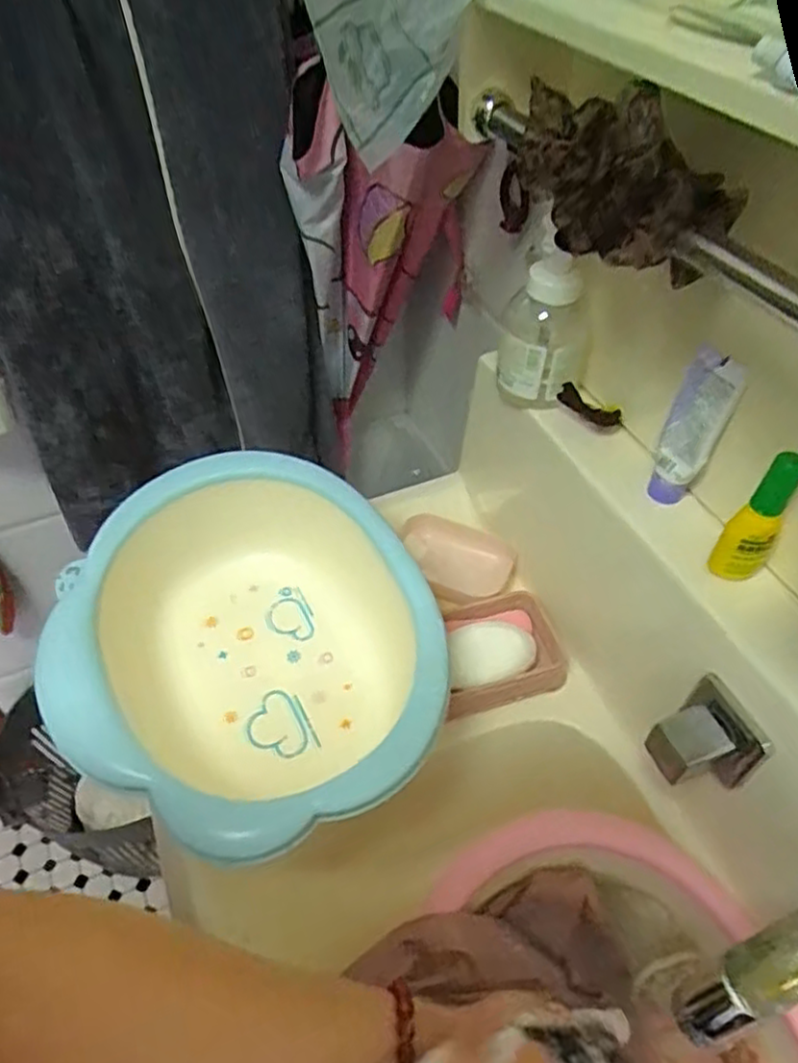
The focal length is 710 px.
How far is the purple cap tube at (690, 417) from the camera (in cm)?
48.9
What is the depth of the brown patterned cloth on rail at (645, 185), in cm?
37.3
